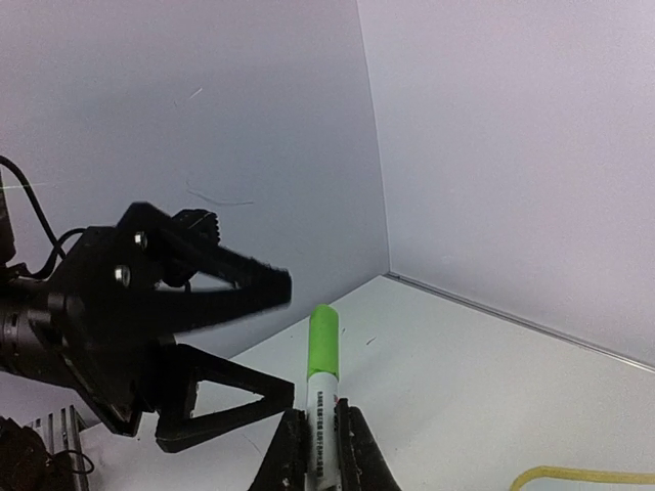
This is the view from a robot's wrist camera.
[request] Not the pixel distance, the real one: how far is the spot at (360, 180) from the spot at (363, 347) (inches)? Leave out the unit.
[reply] 14.2
[request] Could you work out the distance between the spot at (399, 113) and the spot at (547, 219) (inches)? Leave out the unit.
[reply] 14.0
[request] how far is it the spot at (480, 67) to the spot at (296, 374)
I need it in inches. Leave out the unit.
[reply] 23.5
[request] Is the spot at (296, 374) less than 28 inches out from the lens? (yes/no)
[reply] yes
[request] Between the spot at (480, 67) and the spot at (95, 145), which is nearer the lens?
[reply] spot at (95, 145)
[request] I need to know: is the spot at (399, 113) nearer the camera than the spot at (547, 219) is? (yes/no)
[reply] no
